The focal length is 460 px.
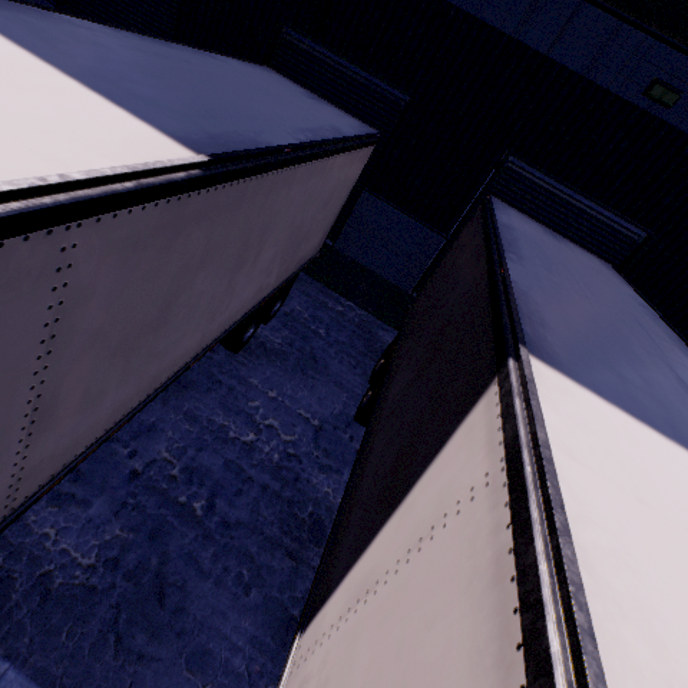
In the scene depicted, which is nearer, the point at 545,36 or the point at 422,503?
the point at 422,503

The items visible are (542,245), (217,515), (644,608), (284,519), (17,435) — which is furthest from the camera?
(542,245)

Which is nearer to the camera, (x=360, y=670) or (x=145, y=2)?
(x=360, y=670)

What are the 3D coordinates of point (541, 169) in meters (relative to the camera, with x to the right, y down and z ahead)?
(3.55, -3.19, 8.34)

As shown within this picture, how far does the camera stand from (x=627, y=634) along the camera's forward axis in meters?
1.48

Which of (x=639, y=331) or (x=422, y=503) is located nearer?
(x=422, y=503)

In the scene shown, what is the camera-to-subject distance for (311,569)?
5842 mm

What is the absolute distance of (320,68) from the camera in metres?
8.67

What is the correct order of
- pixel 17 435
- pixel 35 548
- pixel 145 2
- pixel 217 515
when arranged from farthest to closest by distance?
pixel 145 2 > pixel 217 515 > pixel 35 548 > pixel 17 435

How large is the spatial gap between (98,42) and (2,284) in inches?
133

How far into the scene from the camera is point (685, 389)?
4133 millimetres

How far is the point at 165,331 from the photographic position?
4.02 meters

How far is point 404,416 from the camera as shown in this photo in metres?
4.70

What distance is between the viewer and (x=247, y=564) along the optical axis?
5.48m

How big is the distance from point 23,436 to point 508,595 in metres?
2.80

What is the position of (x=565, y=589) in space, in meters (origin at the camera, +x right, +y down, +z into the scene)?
(0.69, 0.76, 1.56)

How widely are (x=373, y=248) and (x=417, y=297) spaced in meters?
1.49

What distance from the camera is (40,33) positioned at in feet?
10.8

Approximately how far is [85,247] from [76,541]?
3.83 metres

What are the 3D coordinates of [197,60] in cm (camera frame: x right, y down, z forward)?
(-190, -366, 552)

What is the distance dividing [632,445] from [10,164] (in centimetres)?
329

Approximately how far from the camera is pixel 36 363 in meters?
2.44

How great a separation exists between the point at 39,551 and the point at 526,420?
4.74 meters
